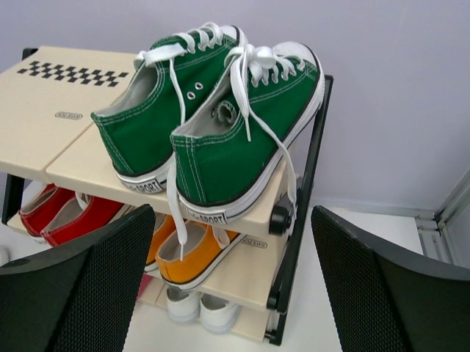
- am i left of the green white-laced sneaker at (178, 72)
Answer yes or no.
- no
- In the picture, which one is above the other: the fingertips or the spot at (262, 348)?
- In the picture, the fingertips are above the spot at (262, 348).
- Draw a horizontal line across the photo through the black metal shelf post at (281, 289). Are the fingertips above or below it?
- The fingertips appear above the black metal shelf post at (281, 289) in the photo.
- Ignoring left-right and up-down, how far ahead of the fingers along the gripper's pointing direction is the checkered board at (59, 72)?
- 12.2 inches or so.
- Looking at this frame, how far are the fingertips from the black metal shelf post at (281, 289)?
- 10.6 inches away.
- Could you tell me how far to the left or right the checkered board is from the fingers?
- From here, 10.4 inches left.
